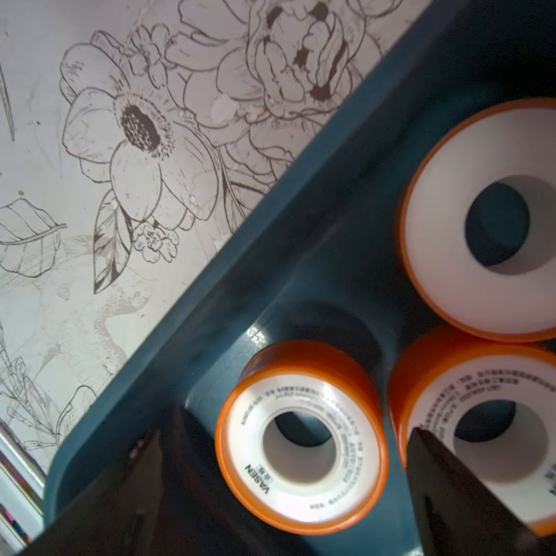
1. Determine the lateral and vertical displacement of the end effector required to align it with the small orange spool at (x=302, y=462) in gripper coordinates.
0.7 cm to the right, 4.0 cm down
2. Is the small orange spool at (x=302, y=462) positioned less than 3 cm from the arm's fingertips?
nope
